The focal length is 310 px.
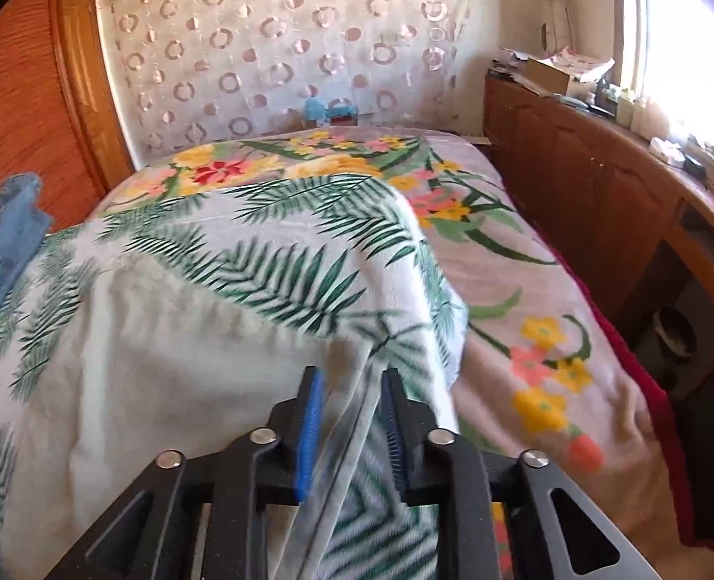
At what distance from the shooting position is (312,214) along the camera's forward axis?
0.259 meters

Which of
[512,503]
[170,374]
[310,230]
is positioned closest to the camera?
[512,503]

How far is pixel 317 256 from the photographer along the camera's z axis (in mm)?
219

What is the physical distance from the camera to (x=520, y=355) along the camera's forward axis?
44.2cm

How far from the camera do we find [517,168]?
141.6cm

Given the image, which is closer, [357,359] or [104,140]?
[357,359]

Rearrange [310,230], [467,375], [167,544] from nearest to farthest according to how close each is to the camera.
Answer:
[167,544]
[310,230]
[467,375]

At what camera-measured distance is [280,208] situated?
0.271 meters

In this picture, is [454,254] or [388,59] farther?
[388,59]

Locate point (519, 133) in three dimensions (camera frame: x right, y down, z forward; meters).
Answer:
(0.827, -0.798, 1.314)

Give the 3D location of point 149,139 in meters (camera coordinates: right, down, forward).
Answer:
(-1.422, -1.056, 1.662)

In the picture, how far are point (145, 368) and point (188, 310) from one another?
0.047 m

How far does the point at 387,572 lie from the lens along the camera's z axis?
0.288 ft

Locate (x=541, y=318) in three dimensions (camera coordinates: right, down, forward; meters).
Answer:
(0.326, 0.047, 0.492)

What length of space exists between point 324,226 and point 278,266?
0.053 meters

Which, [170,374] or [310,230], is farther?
[310,230]

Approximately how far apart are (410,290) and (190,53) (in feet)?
6.853

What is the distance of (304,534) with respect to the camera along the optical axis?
9.9 cm

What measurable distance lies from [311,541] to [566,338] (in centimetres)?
52.0

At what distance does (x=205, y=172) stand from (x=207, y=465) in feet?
3.882

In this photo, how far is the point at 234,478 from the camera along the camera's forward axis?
2.32 inches

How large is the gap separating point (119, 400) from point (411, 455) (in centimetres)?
16.2

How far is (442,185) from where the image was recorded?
84.1 cm
